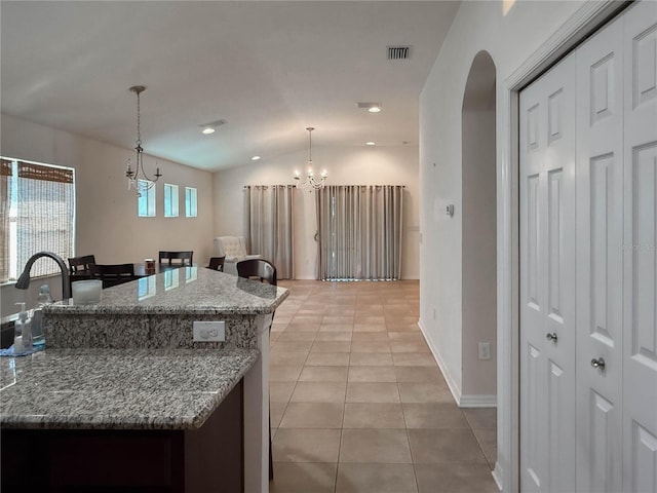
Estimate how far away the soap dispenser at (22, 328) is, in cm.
159.1
